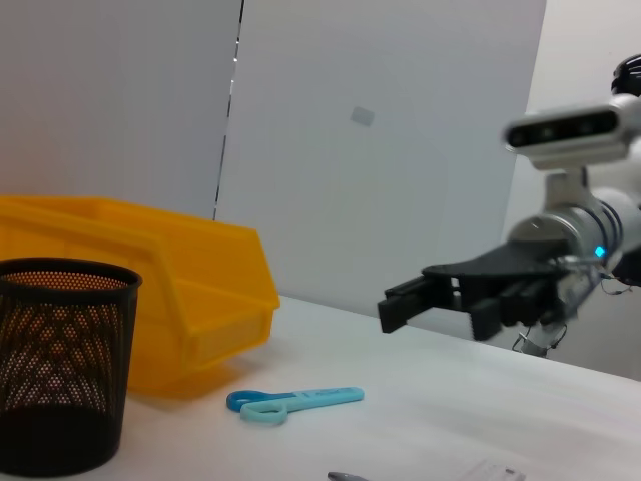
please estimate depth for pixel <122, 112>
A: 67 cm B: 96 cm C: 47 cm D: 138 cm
A
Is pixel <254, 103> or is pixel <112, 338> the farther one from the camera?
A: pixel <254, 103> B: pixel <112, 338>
A
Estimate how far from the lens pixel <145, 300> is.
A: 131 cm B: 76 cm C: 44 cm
C
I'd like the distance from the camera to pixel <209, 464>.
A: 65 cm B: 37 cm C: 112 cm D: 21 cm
B
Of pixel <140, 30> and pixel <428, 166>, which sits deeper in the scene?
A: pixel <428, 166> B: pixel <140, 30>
A
